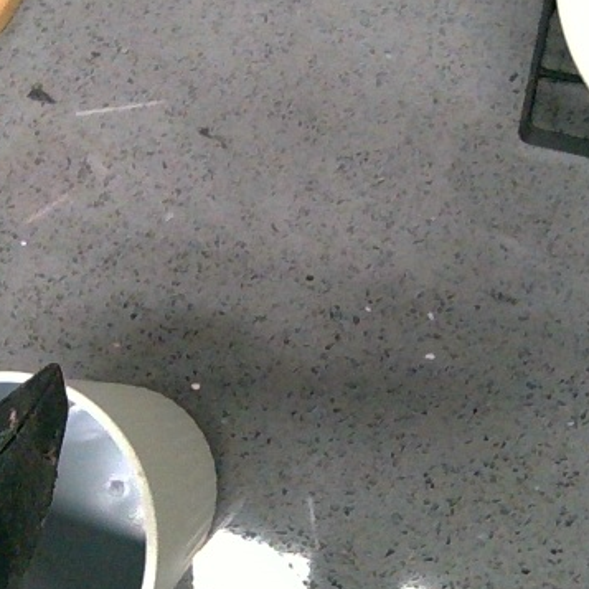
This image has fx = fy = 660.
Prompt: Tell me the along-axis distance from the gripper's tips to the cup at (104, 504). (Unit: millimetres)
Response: 84 millimetres

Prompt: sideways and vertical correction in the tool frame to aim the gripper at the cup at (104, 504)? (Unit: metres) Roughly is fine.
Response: 0.07 metres left / 0.14 metres down

